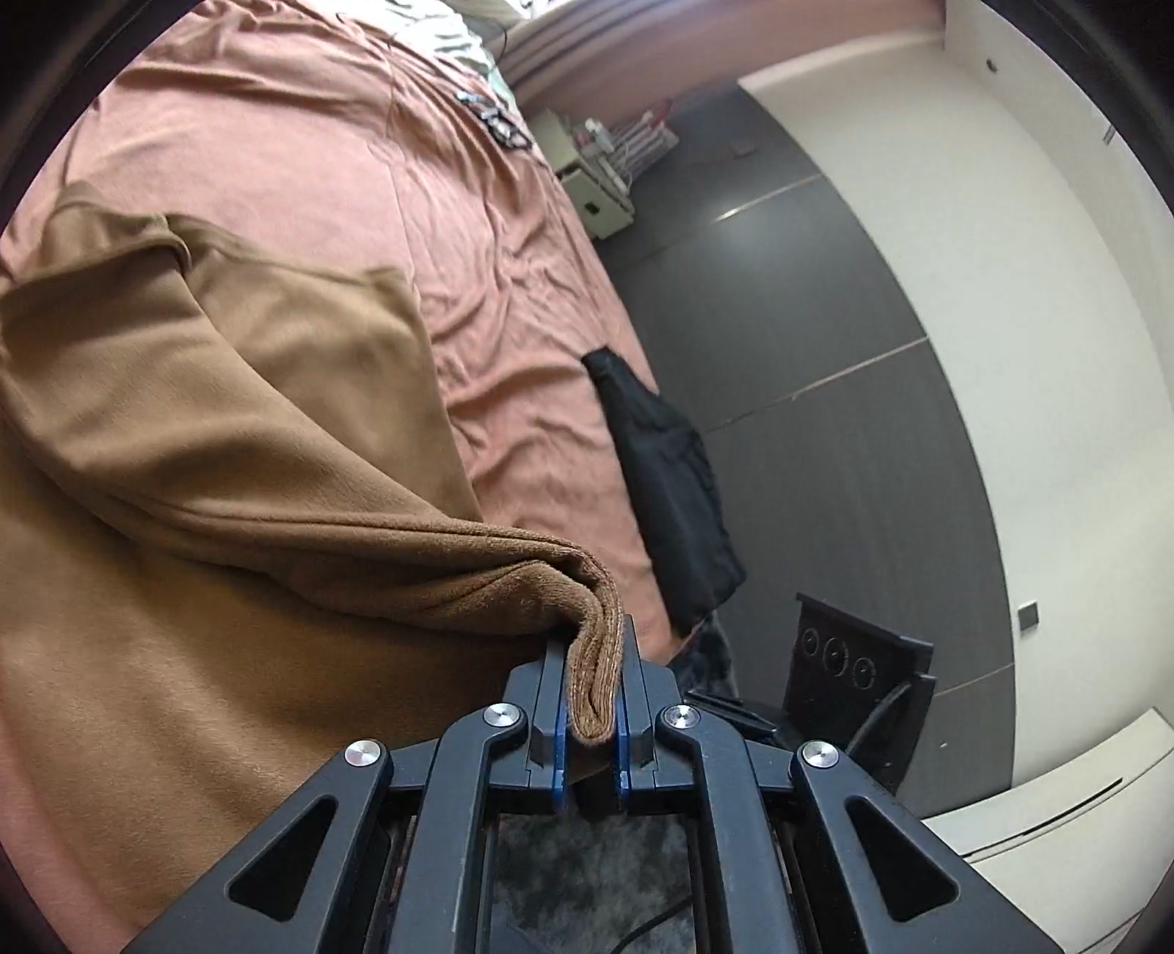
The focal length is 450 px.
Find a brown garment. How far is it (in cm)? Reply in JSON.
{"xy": [220, 412], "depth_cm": 12.5}
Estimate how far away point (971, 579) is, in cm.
104.2
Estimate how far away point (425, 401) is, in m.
0.261
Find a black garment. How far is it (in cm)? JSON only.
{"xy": [660, 470], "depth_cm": 53.1}
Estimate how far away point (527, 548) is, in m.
0.115
